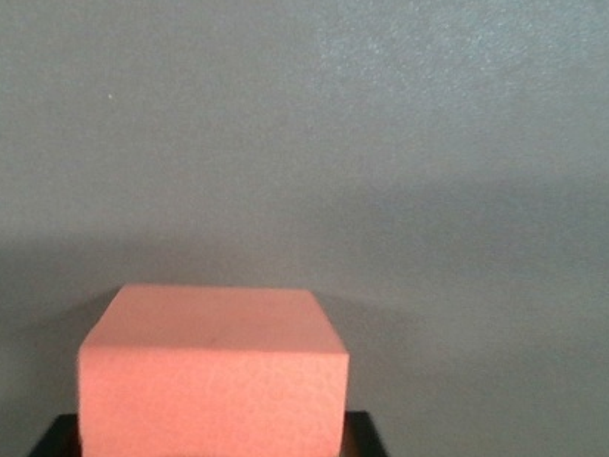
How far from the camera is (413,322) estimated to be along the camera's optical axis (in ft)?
0.638

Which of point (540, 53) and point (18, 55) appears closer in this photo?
point (18, 55)

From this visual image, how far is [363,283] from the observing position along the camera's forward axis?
0.191 m

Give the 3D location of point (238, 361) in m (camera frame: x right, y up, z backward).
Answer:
(-0.015, -0.030, -0.126)

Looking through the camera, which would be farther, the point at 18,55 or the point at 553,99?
the point at 553,99

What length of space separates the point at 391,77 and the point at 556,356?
11.0cm

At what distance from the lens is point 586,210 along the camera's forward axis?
0.196 metres

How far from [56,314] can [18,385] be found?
1.08 inches

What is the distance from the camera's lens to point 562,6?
18.6 cm

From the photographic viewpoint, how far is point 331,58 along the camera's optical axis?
17.9 centimetres

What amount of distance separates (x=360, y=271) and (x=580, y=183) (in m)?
0.078

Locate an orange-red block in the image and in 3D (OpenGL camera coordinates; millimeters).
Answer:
(213,361), at (-20, -29, -125)

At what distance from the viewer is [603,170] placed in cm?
19.5

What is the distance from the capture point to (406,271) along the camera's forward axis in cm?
19.2

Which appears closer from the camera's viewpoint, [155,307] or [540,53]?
[155,307]

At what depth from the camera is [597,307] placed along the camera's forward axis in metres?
0.202

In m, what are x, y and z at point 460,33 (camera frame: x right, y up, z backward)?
(0.049, 0.061, -0.183)

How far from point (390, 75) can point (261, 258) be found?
0.071 m
